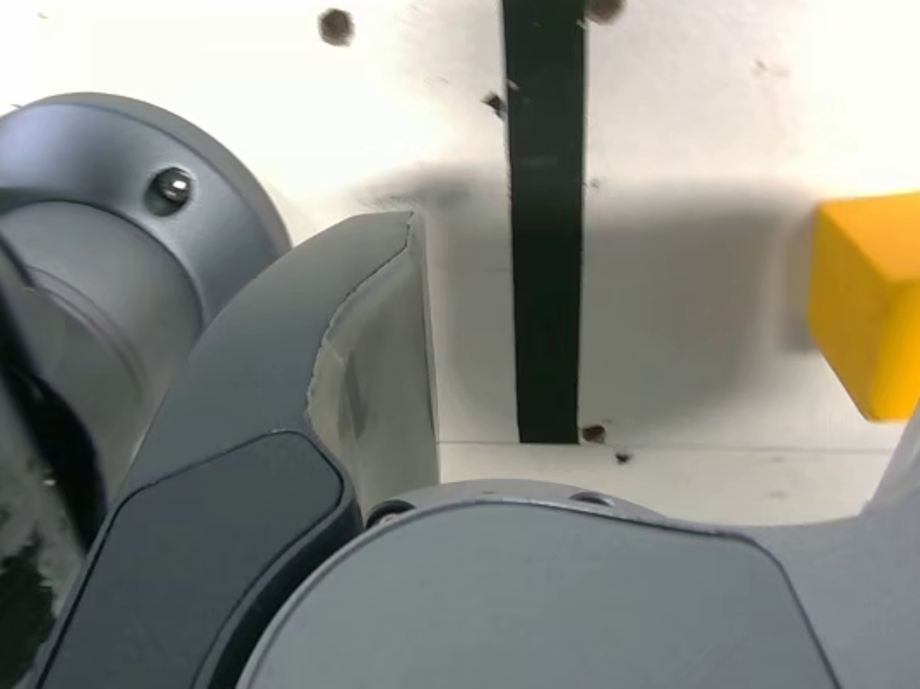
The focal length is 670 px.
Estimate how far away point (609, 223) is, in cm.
18.2
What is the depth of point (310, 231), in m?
0.194
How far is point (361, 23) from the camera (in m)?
0.162
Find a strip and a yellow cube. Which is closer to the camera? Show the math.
Strip: at (544, 195), depth ≈ 18.0 cm
Yellow cube: at (891, 298), depth ≈ 14.0 cm
Comparison: 14.0 < 18.0
Answer: yellow cube
